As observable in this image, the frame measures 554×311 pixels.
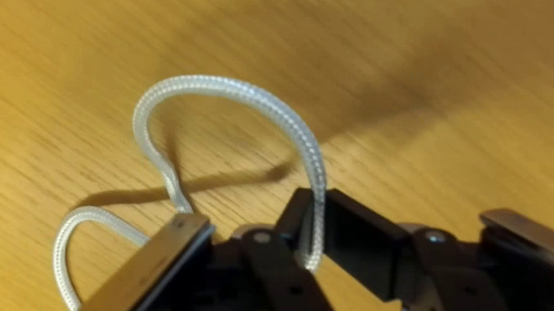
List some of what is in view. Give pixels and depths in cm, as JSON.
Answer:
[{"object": "shoelace", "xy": [205, 85], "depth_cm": 18.2}]

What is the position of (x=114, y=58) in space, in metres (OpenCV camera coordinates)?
(-0.070, -0.042, 0.201)

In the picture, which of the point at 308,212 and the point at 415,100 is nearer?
the point at 308,212

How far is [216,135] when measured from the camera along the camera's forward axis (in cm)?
21.1

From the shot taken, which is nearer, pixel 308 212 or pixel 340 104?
pixel 308 212

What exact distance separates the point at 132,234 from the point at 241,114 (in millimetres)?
78

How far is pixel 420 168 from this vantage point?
21.5cm

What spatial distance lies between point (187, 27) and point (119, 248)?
111 mm

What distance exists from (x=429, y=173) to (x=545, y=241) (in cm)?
9.4

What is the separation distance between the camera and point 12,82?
8.03 inches

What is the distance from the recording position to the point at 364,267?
0.486ft

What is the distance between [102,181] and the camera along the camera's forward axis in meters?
0.218

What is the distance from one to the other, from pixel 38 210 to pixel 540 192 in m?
0.230

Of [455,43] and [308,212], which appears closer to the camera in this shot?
[308,212]

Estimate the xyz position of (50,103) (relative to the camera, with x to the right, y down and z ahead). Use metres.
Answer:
(-0.101, -0.023, 0.207)

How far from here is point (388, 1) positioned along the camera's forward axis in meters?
0.195

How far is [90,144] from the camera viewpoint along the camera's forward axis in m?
0.212

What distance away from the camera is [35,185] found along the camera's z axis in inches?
8.60
